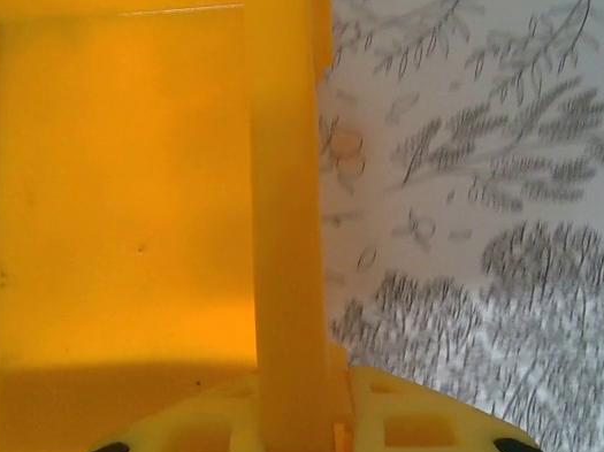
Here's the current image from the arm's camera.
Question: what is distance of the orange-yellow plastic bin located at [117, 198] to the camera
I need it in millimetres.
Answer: 141

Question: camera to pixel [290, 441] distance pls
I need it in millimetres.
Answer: 63

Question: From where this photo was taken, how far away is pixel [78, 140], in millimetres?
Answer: 142

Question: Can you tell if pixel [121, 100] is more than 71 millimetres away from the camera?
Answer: Yes.

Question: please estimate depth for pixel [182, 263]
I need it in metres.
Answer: 0.139

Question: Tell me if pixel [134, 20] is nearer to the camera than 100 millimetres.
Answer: No.

